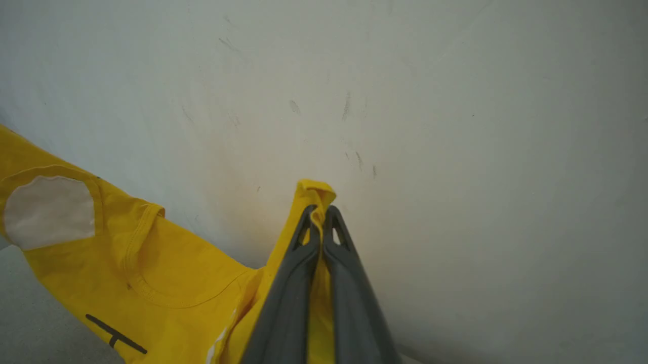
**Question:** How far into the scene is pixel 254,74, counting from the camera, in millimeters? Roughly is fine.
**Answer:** 280 millimeters.

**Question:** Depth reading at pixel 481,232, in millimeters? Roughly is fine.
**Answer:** 241 millimeters.

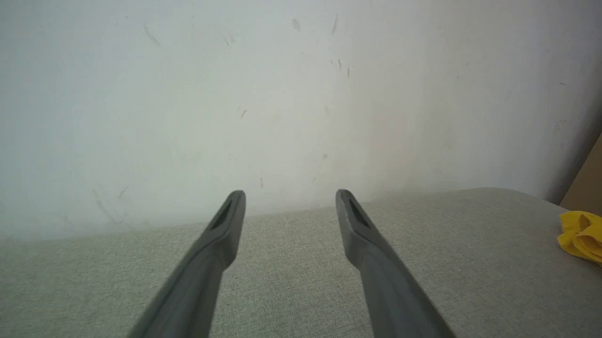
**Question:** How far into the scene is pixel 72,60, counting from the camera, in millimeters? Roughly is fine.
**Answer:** 289 millimeters.

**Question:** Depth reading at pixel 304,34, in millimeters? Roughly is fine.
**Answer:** 362 millimeters.

